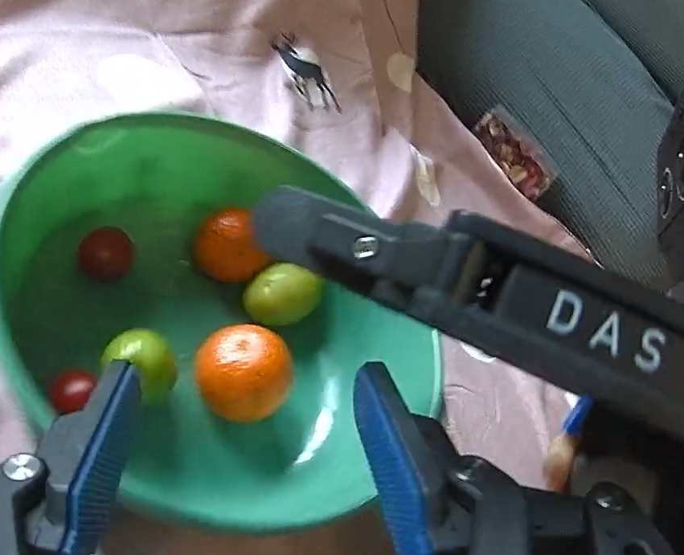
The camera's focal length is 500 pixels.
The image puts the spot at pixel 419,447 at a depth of 86 mm.
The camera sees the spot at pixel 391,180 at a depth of 464 mm.
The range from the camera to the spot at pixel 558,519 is 75 mm.
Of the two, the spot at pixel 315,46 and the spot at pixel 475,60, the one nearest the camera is the spot at pixel 315,46.
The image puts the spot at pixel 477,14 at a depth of 643 mm.
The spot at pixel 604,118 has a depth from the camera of 619 mm.
